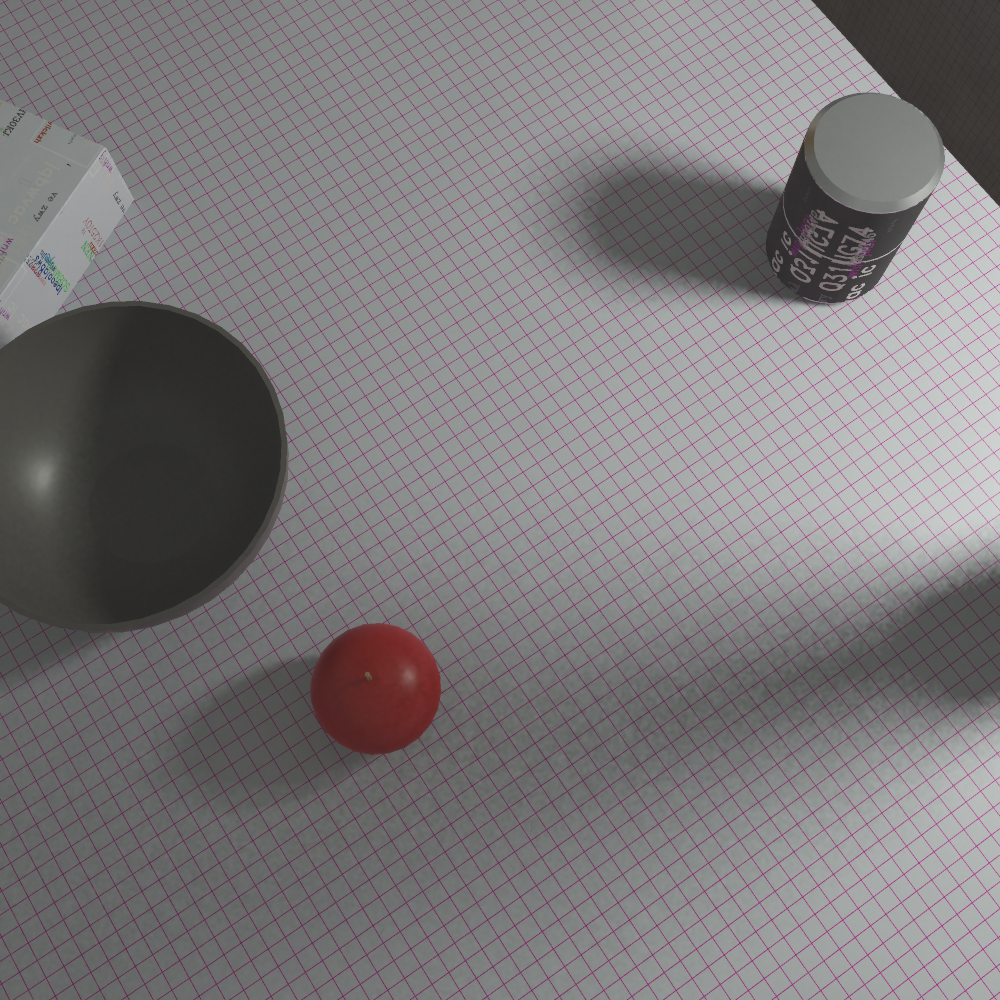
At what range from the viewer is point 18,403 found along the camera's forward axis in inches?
26.25

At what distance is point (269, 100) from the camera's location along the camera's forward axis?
0.780 m

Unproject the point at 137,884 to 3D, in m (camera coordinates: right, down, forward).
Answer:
(-0.189, 0.200, 0.631)

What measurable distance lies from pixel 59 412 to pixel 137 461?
0.050m

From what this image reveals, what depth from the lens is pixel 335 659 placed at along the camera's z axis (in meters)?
0.610

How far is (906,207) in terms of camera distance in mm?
631

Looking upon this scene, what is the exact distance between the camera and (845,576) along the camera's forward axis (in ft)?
2.229

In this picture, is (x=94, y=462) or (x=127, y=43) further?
(x=127, y=43)

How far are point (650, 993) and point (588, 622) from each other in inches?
7.60

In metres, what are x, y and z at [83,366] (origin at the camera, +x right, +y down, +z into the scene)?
(-0.233, -0.075, 0.679)

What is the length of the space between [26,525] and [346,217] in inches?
10.45

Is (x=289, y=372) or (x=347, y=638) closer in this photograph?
(x=347, y=638)

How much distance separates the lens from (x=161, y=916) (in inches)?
24.66

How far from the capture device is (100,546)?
26.91 inches

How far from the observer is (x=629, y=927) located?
2.044 feet

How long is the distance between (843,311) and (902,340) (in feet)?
0.127

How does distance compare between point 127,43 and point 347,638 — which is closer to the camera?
point 347,638
